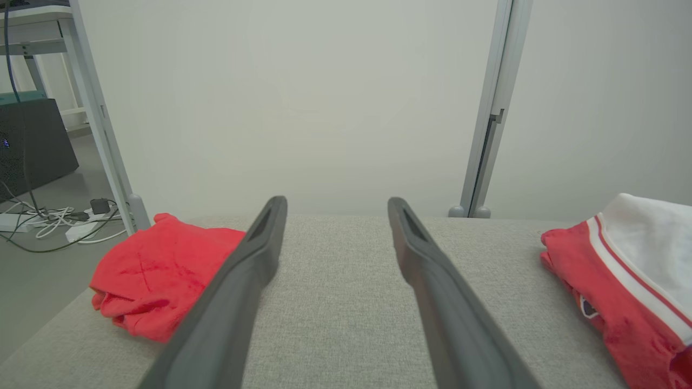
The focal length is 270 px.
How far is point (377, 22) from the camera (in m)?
0.572
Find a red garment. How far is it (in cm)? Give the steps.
Location: (154, 273)
Endpoints: (116, 324), (189, 225)
Apparent span = sqrt((189 - 116)^2 + (324 - 225)^2) = 123 px
True span: about 12.5 cm
Depth = focal length * true span / apparent span = 270 * 12.5 / 123 = 27.4 cm
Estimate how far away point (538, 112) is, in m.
0.618
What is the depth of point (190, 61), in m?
0.633
